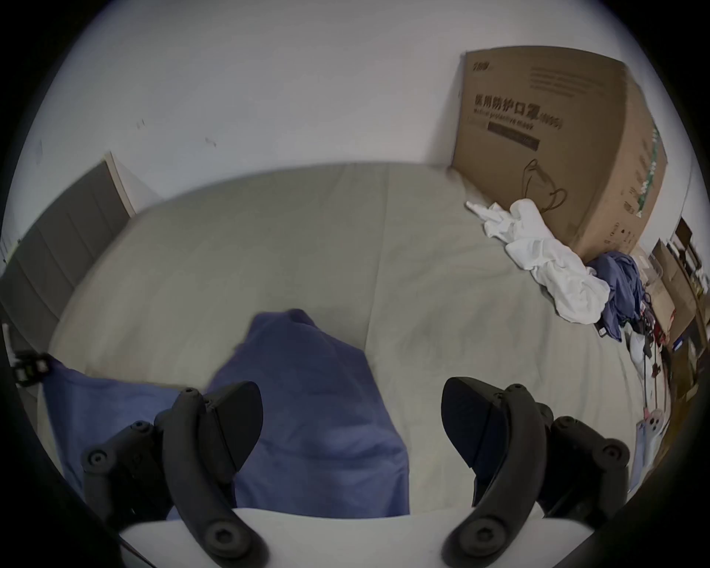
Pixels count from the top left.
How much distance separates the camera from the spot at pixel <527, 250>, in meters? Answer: It's roughly 0.281 meters from the lens.
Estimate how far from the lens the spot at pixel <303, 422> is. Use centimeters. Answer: I'd estimate 15.3 centimeters.
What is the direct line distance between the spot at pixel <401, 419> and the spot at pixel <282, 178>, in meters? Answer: Around 0.625 meters, point to point.
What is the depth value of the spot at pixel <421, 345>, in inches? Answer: Looks like 8.3 inches.
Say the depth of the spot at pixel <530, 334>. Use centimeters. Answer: It's 21.1 centimeters away.
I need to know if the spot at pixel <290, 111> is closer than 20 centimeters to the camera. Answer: no
